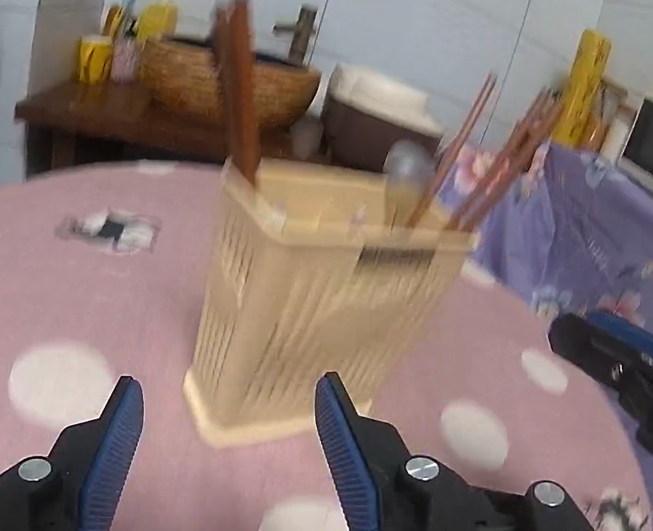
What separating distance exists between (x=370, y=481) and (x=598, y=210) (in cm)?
110.7

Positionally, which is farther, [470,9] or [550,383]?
[470,9]

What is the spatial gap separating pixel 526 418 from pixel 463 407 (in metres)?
0.081

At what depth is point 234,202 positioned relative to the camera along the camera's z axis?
20.7 cm

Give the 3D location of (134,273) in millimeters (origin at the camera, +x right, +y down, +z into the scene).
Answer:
(-168, 7, 367)

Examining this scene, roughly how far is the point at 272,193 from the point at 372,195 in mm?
73

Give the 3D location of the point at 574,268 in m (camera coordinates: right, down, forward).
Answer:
(0.616, 0.005, 0.971)

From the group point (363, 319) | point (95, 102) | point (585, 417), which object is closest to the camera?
point (363, 319)

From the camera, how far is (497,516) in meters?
0.073

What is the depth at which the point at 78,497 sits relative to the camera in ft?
0.209

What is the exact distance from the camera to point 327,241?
0.193 metres

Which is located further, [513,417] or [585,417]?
[585,417]

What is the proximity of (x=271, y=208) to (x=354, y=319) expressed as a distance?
0.077m

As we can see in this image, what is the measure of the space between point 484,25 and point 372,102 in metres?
0.706

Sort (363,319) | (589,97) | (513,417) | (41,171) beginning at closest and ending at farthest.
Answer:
1. (363,319)
2. (513,417)
3. (41,171)
4. (589,97)

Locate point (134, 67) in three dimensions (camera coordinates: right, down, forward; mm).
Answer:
(-450, -493, 942)

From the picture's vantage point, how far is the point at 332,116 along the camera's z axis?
81.5cm

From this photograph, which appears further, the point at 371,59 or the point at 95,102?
the point at 371,59

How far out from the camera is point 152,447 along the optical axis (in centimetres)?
23.6

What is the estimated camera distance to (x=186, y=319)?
1.122ft

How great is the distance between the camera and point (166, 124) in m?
0.760

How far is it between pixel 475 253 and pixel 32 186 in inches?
31.16

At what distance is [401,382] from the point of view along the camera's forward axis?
1.225ft
